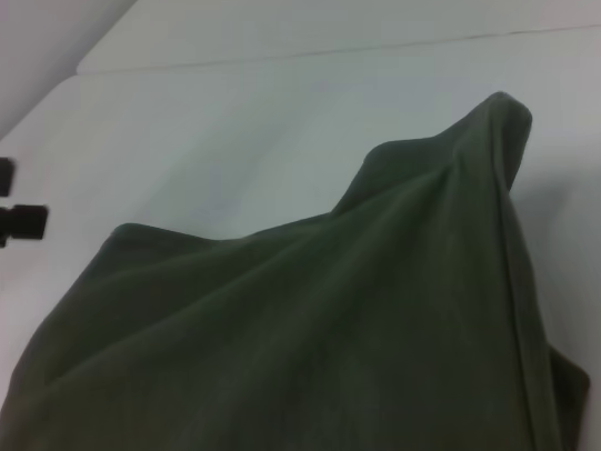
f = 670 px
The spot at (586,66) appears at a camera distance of 0.379 m.
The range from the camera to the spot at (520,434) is 0.254 m.
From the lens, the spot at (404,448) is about 0.270 m away.
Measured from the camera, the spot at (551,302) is 0.288 m away.
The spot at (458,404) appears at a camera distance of 0.271 m.
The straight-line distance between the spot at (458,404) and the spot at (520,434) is 0.026 m.
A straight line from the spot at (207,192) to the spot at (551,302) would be 0.271 m long.
